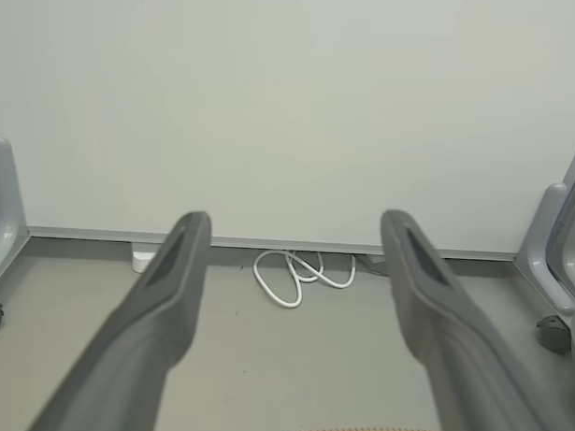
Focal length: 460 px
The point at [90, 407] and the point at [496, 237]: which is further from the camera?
The point at [496, 237]
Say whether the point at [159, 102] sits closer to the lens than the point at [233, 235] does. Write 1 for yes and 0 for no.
1
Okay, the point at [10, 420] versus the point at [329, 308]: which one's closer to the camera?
The point at [10, 420]
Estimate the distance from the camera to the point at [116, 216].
79.8 cm
